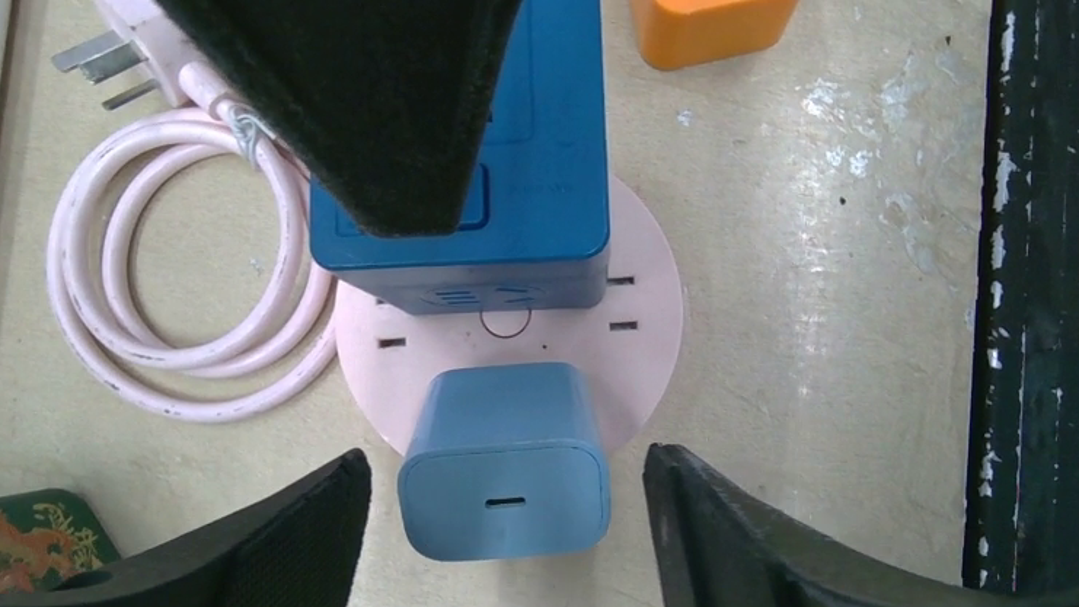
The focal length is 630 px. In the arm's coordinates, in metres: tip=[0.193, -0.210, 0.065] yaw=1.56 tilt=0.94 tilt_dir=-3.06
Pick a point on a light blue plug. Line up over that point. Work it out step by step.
Light blue plug: pixel (504, 481)
Where the gripper would land: (517, 457)
Offset right in the picture ≈ 0.001 m
Offset up in the picture ≈ -0.003 m
Picture right, in the arm's axes = (cos(yaw), sin(yaw)) = (cos(1.56), sin(1.56)) = (0.011, 1.000)
Picture up, in the arm's axes = (-sin(yaw), cos(yaw)) = (-1.000, 0.011)
Move = offset right · picture right + offset up · picture up = 0.001 · (0.011, 1.000) + (-0.003) · (-1.000, 0.011) = (0.003, 0.001) m
Goal = tip + move = (0.193, -0.210) + (0.003, 0.001) = (0.196, -0.209) m
Distance to move = √(0.003² + 0.001²) = 0.003 m
Lined up already (within 0.02 m)? 0.003 < 0.02, so yes
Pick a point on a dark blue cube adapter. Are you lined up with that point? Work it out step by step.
Dark blue cube adapter: pixel (536, 220)
Where the gripper would land: (517, 457)
Offset right in the picture ≈ 0.008 m
Offset up in the picture ≈ 0.047 m
Picture right, in the arm's axes = (cos(yaw), sin(yaw)) = (cos(1.56), sin(1.56)) = (0.011, 1.000)
Picture up, in the arm's axes = (-sin(yaw), cos(yaw)) = (-1.000, 0.011)
Move = offset right · picture right + offset up · picture up = 0.008 · (0.011, 1.000) + 0.047 · (-1.000, 0.011) = (-0.047, 0.009) m
Goal = tip + move = (0.193, -0.210) + (-0.047, 0.009) = (0.146, -0.201) m
Distance to move = √((-0.047)² + 0.009²) = 0.048 m
Lined up (within 0.02 m)? 0.048 ≥ 0.02, so no
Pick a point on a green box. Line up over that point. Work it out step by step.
Green box: pixel (12, 537)
Where the gripper would land: (517, 457)
Offset right in the picture ≈ -0.151 m
Offset up in the picture ≈ -0.027 m
Picture right, in the arm's axes = (cos(yaw), sin(yaw)) = (cos(1.56), sin(1.56)) = (0.011, 1.000)
Picture up, in the arm's axes = (-sin(yaw), cos(yaw)) = (-1.000, 0.011)
Move = offset right · picture right + offset up · picture up = -0.151 · (0.011, 1.000) + (-0.027) · (-1.000, 0.011) = (0.025, -0.151) m
Goal = tip + move = (0.193, -0.210) + (0.025, -0.151) = (0.218, -0.361) m
Distance to move = √(0.025² + (-0.151)²) = 0.153 m
Lined up already (within 0.02 m)? 0.153 ≥ 0.02, so no
